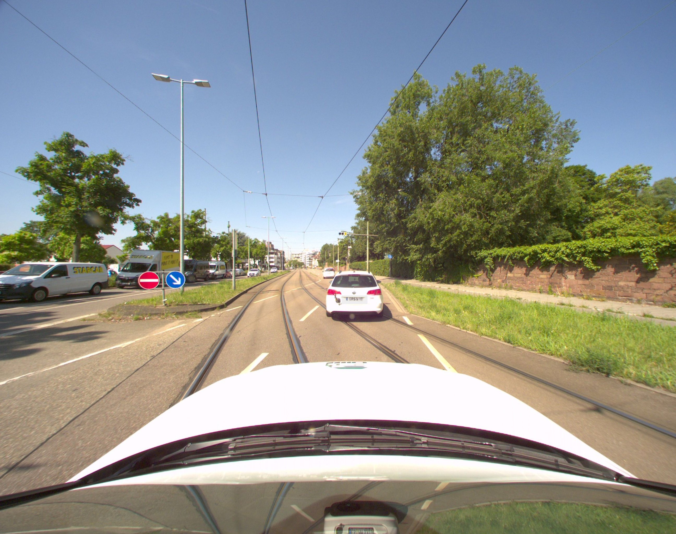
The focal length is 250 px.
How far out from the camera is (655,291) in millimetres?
8982

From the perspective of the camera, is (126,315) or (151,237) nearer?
(126,315)

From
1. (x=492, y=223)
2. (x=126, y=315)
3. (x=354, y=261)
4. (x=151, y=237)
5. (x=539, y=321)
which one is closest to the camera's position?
(x=539, y=321)

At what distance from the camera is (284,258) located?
241ft

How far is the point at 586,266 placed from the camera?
11114 millimetres

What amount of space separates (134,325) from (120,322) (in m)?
0.64

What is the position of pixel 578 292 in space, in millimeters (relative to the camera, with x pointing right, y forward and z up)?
(10641, 11435, -1216)

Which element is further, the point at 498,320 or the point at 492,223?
the point at 492,223

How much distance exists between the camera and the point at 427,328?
653 cm

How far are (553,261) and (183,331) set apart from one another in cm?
1573

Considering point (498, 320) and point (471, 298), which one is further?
point (471, 298)

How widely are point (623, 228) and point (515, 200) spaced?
3602cm

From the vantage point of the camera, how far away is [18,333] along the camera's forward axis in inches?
233

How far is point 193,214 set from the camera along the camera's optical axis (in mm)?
33625

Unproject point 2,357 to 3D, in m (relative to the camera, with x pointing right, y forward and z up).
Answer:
(-5.88, 4.37, -1.58)

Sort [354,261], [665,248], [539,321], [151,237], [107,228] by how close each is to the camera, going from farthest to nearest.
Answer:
[354,261]
[151,237]
[107,228]
[665,248]
[539,321]

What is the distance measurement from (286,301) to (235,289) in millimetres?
5772

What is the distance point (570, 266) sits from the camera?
38.8 ft

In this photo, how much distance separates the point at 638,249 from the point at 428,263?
14.7 metres

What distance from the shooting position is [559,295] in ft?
39.8

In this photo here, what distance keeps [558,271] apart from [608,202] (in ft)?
154

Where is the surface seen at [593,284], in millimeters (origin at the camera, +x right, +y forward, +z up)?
(10814, 10887, -790)

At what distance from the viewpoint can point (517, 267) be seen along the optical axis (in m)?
14.8
